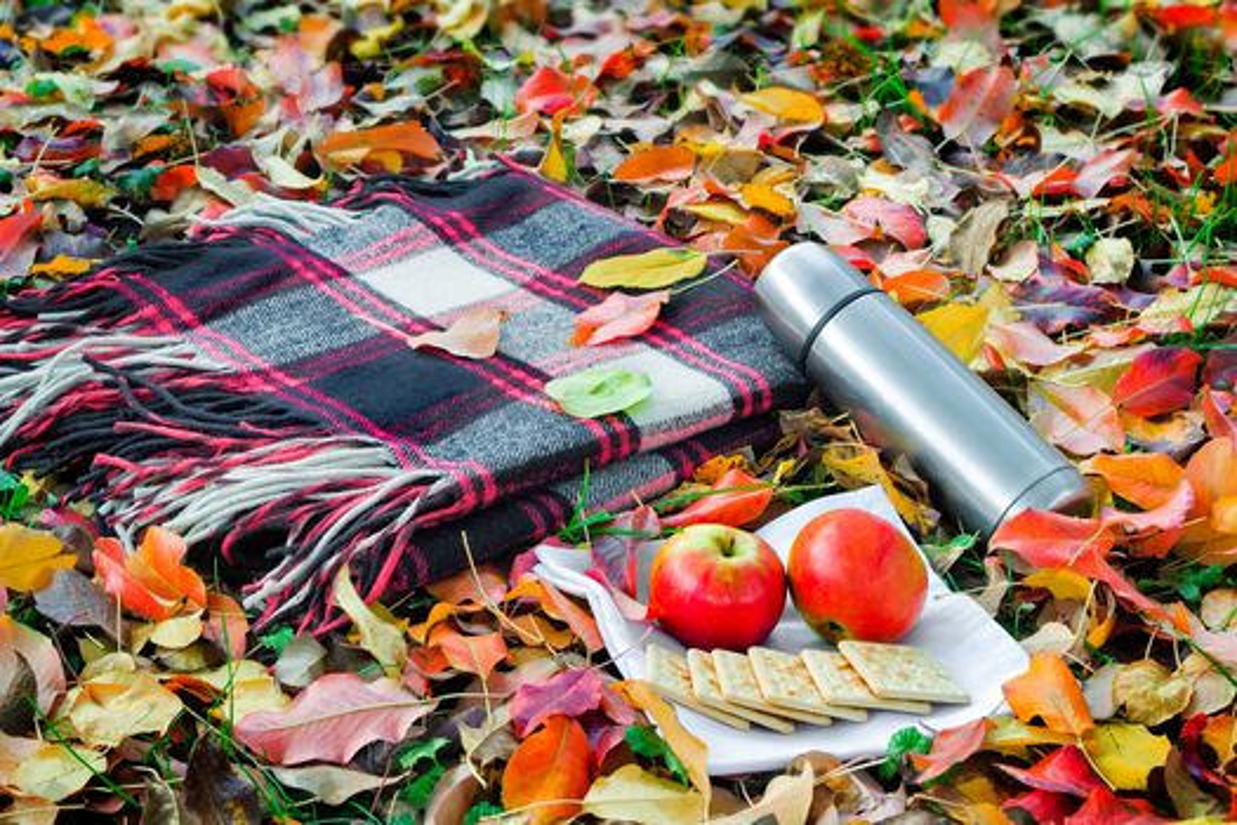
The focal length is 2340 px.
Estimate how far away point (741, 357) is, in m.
1.415
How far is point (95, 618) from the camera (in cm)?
125.1
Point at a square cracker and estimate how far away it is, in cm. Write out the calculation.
Location: (851, 684)
Edges: (802, 656), (929, 713)
Size in pixels = sqrt((929 - 802)^2 + (713 - 656)^2) = 139 px
Actual size ≈ 6.9 cm
Distance = focal length * actual size / size in pixels = 2340 * 6.9 / 139 = 116.2 cm
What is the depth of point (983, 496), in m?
1.293
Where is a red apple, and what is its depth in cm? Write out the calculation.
Location: (717, 588)
Edges: (653, 576), (785, 599)
Size in pixels = sqrt((785 - 653)^2 + (599 - 576)^2) = 134 px
Actual size ≈ 6.9 cm
Distance = focal length * actual size / size in pixels = 2340 * 6.9 / 134 = 120.5 cm
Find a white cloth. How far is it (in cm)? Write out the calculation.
Location: (842, 738)
Edges: (536, 569), (1021, 672)
Size in pixels = sqrt((1021 - 536)^2 + (672 - 569)^2) = 496 px
Actual size ≈ 25.4 cm
Distance = focal length * actual size / size in pixels = 2340 * 25.4 / 496 = 119.8 cm
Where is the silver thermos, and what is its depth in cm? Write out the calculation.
Location: (913, 392)
Edges: (766, 267), (1085, 510)
Size in pixels = sqrt((1085 - 766)^2 + (510 - 267)^2) = 401 px
Actual size ≈ 23.0 cm
Distance = focal length * actual size / size in pixels = 2340 * 23.0 / 401 = 134.2 cm
